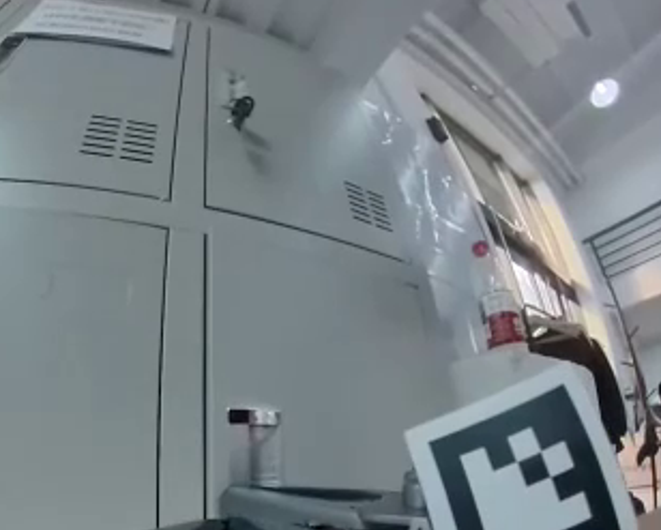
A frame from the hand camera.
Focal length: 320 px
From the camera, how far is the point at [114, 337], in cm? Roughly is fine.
18 cm.
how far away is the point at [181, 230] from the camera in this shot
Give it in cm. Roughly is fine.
25 cm.
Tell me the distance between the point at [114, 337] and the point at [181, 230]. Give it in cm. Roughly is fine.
11 cm.
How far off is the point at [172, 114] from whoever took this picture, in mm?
326 mm.
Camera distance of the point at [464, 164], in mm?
3471 mm.
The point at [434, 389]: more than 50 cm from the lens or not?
No.
